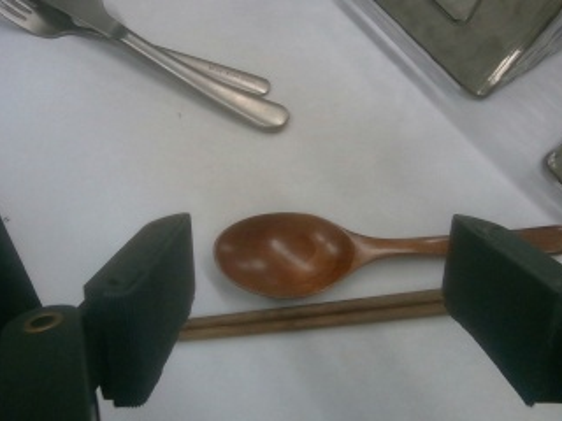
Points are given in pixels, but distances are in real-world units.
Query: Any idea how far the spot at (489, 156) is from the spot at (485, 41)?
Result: Around 6.4 cm.
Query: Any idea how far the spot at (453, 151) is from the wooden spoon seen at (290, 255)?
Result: Around 12.1 cm.
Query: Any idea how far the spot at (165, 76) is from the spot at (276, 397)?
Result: Around 18.6 cm.
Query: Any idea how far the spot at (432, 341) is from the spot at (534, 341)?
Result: Around 12.0 cm.
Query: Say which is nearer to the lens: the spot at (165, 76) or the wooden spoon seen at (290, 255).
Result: The wooden spoon seen at (290, 255).
